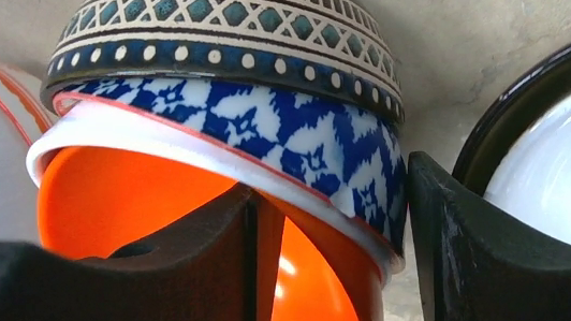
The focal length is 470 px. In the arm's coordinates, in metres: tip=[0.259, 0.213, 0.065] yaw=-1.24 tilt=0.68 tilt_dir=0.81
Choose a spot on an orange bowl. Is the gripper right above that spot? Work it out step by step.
Orange bowl: pixel (115, 193)
Going straight down, the gripper lands at: (394, 112)
Offset right in the picture ≈ -0.073 m
Offset up in the picture ≈ -0.013 m
Picture right, in the arm's axes = (cos(yaw), sin(yaw)) = (cos(-1.24), sin(-1.24)) = (0.325, -0.946)
Picture up, in the arm's axes = (-sin(yaw), cos(yaw)) = (0.946, 0.325)
Move = offset right × picture right + offset up × picture up = -0.073 × (0.325, -0.946) + (-0.013) × (0.946, 0.325) = (-0.036, 0.065) m
Goal = tip + move = (0.259, 0.213) + (-0.036, 0.065) = (0.223, 0.278) m
Length of the move = √((-0.036)² + 0.065²) = 0.074 m
Lined up (within 0.02 m)? 0.074 ≥ 0.02, so no
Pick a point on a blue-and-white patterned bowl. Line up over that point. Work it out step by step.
Blue-and-white patterned bowl: pixel (315, 137)
Going straight down, the gripper lands at: (394, 112)
Offset right in the picture ≈ 0.007 m, after correcting for the viewing angle (in raw pixels, the point is left of the landing spot)
Offset up in the picture ≈ 0.022 m, after correcting for the viewing angle (in raw pixels, the point is below the landing spot)
Picture right, in the arm's axes = (cos(yaw), sin(yaw)) = (cos(-1.24), sin(-1.24)) = (0.325, -0.946)
Picture up, in the arm's axes = (-sin(yaw), cos(yaw)) = (0.946, 0.325)
Move = offset right × picture right + offset up × picture up = 0.007 × (0.325, -0.946) + 0.022 × (0.946, 0.325) = (0.023, 0.001) m
Goal = tip + move = (0.259, 0.213) + (0.023, 0.001) = (0.282, 0.214) m
Length of the move = √(0.023² + 0.001²) = 0.023 m
Already lined up (within 0.02 m)? 0.023 ≥ 0.02, so no
